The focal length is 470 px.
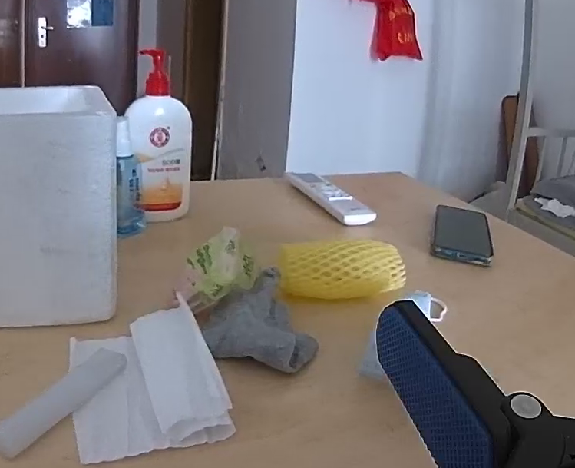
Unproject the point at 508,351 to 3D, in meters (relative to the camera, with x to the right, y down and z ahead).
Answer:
(0.191, 0.102, 0.363)

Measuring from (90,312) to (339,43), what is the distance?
1.750 m

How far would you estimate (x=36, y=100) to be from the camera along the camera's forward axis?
0.393m

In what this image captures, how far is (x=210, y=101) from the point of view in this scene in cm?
307.6

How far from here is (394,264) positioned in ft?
1.367

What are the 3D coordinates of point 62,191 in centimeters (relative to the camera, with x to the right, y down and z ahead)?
(-14.8, -2.6, 28.8)

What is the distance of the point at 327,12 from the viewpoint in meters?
1.752

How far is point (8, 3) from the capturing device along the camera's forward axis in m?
2.340

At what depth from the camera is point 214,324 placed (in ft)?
1.126

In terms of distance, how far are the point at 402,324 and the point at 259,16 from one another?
212.5 centimetres

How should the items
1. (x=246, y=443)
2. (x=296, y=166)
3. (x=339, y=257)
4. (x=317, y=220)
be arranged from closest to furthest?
(x=246, y=443) → (x=339, y=257) → (x=317, y=220) → (x=296, y=166)

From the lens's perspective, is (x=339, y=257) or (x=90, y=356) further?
(x=339, y=257)

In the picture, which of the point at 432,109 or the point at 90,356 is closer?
the point at 90,356

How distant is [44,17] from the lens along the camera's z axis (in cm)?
334.2

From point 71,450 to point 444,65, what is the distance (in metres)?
2.294

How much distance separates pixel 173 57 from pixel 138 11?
2.778 feet

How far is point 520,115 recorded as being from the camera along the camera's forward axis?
1.584 metres

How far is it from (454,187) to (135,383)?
2.427 meters

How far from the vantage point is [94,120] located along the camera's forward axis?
27.9 cm

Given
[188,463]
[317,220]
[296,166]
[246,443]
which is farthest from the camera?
[296,166]

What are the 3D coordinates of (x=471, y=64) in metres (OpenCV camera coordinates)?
(0.994, -0.820, 2.217)

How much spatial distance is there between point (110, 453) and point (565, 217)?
1746 mm

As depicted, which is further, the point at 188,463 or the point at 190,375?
the point at 190,375
